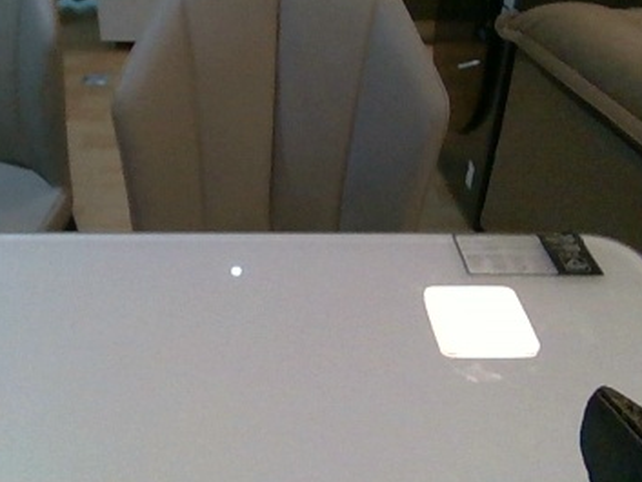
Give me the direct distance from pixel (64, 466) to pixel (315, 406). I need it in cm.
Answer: 20.1 centimeters.
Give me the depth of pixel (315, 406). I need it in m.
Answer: 0.589 meters.
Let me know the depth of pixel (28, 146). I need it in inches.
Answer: 54.1 inches.
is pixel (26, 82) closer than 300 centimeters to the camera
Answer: Yes.
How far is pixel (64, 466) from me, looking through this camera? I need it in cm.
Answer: 50.9 centimeters.
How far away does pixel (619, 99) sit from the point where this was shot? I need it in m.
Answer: 1.417 meters.
